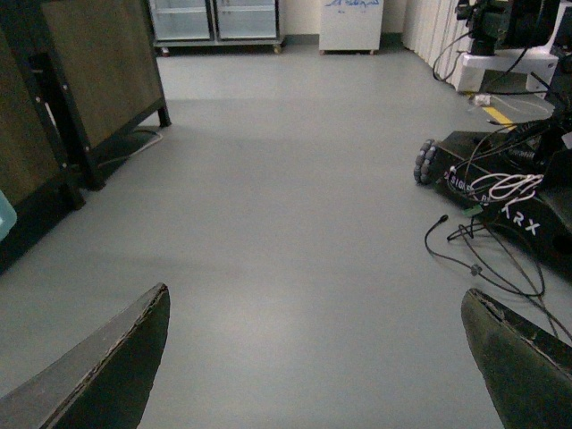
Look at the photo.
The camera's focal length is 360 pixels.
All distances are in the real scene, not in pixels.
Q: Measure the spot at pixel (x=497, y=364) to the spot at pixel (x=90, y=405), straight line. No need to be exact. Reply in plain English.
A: distance from the spot at pixel (x=497, y=364) to the spot at pixel (x=90, y=405) is roughly 9 cm
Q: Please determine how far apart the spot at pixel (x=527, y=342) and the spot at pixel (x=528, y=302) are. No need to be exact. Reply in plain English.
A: The spot at pixel (x=528, y=302) lies at a distance from the spot at pixel (x=527, y=342) of about 83 cm.
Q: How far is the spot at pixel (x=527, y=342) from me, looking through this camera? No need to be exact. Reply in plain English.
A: The camera sees the spot at pixel (x=527, y=342) at a depth of 8 cm.
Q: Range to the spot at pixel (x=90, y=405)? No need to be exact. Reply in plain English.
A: The spot at pixel (x=90, y=405) sits 7 cm from the camera.
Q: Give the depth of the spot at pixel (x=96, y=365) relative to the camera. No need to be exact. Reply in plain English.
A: The range from the camera to the spot at pixel (x=96, y=365) is 7 cm.
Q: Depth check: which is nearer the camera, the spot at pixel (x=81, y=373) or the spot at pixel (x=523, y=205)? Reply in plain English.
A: Out of the spot at pixel (x=81, y=373) and the spot at pixel (x=523, y=205), closest to the camera is the spot at pixel (x=81, y=373).
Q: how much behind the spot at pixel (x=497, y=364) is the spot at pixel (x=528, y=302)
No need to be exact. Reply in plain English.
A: Along the optical axis, the spot at pixel (x=528, y=302) is offset behind the spot at pixel (x=497, y=364) by 66 cm.
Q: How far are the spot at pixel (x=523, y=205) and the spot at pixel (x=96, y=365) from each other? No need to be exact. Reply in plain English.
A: The real-world distance between the spot at pixel (x=523, y=205) and the spot at pixel (x=96, y=365) is approximately 96 cm.
